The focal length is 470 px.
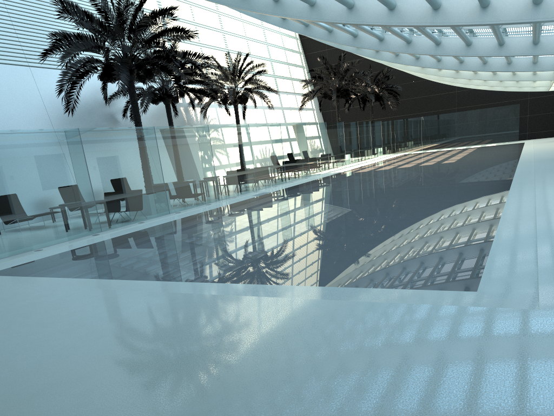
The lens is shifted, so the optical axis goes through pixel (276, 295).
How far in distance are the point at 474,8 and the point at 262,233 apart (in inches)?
250

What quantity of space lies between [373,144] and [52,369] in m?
33.3

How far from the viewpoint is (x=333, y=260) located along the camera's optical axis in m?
6.92

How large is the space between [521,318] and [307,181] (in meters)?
18.8

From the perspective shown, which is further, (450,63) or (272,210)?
(450,63)

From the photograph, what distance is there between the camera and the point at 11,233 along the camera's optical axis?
34.3 feet

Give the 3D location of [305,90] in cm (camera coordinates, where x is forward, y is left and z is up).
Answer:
(4072, -250, 1769)

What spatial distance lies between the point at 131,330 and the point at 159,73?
19238mm

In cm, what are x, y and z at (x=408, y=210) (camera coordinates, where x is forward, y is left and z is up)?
(1046, -291, 188)

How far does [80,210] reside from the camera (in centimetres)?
1203

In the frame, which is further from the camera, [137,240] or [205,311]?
[137,240]

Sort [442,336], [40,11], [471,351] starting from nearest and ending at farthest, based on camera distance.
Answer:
1. [471,351]
2. [442,336]
3. [40,11]

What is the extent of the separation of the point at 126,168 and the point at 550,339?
483 inches

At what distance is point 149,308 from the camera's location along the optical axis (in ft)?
18.1

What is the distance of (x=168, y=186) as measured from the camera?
48.9ft

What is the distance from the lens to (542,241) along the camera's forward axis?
6406mm

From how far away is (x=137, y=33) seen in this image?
552 inches

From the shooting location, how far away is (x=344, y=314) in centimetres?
460

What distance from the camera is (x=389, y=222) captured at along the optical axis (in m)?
9.38

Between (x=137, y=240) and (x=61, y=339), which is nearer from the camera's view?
(x=61, y=339)

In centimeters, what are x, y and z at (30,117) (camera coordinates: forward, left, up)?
(1795, 938, 679)

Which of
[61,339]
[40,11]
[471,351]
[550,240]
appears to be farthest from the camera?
[40,11]

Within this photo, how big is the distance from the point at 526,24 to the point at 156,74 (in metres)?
13.6
